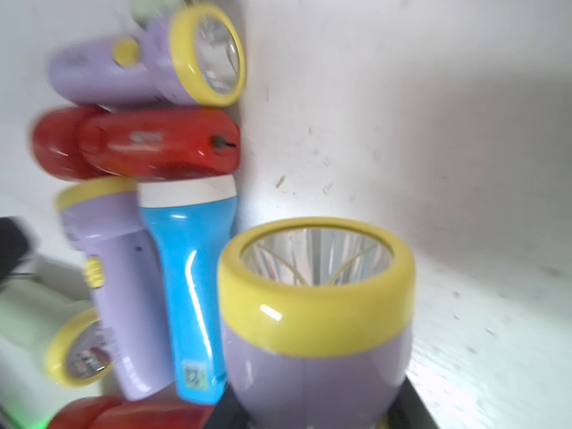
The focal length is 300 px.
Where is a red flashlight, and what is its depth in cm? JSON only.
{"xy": [174, 143], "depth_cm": 14.8}
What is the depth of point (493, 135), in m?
0.13
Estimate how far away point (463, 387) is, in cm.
14.3
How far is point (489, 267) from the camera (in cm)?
13.6
